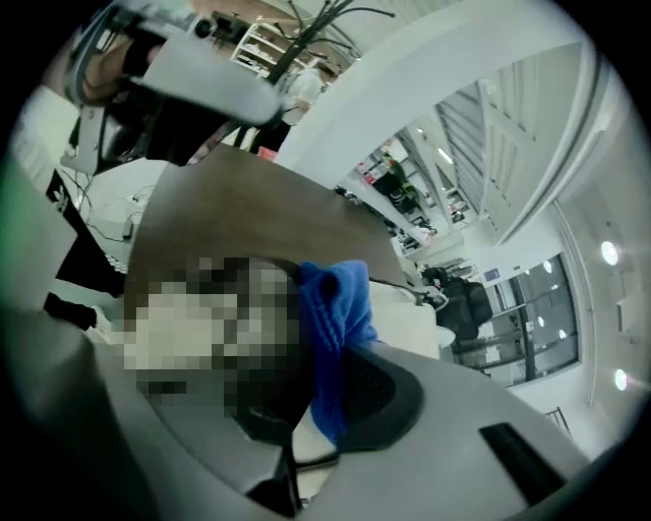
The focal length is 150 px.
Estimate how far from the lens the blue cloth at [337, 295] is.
92 mm
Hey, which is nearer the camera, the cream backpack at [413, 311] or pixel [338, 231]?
the cream backpack at [413, 311]
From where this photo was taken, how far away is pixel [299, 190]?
383 mm
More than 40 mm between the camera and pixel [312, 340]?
yes
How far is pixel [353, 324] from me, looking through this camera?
98 mm
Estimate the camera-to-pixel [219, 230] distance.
208 mm
